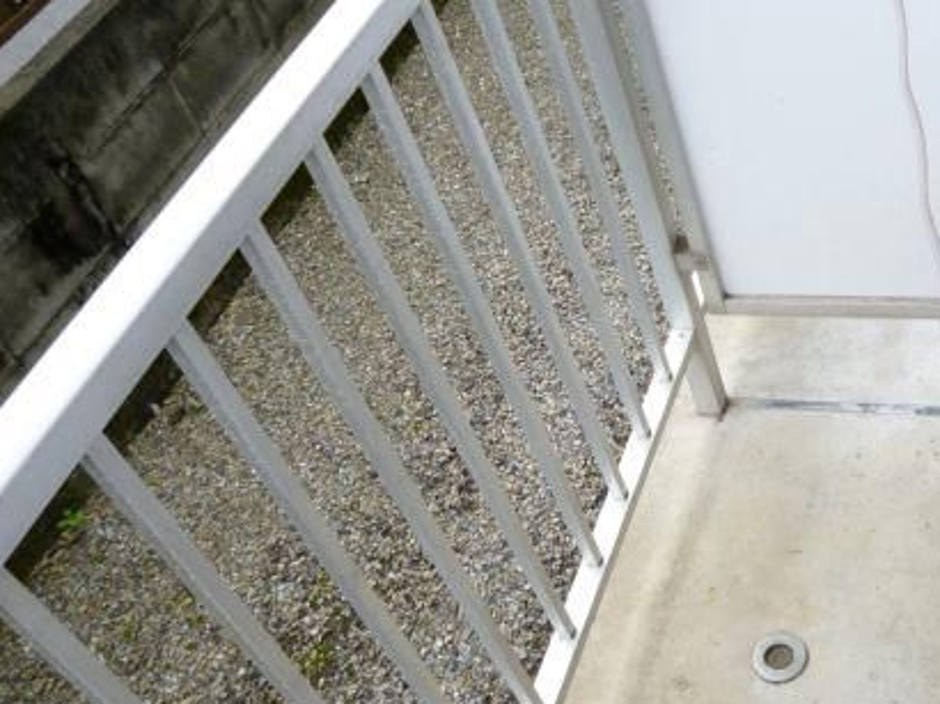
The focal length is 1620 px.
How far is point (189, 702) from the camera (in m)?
2.596
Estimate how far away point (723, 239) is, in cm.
266.3
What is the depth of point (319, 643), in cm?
262.6
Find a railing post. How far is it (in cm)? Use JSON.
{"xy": [633, 106], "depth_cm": 233.4}
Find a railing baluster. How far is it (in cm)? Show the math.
Position in the image: (432, 374)
Endpoints: (317, 145), (569, 631)
Apparent span = √((569 - 317)² + (631 - 145)²) = 547 px
Actual span ≈ 59.5 cm
Depth = focal length · actual span / apparent span = 1620 · 59.5 / 547 = 176.2 cm
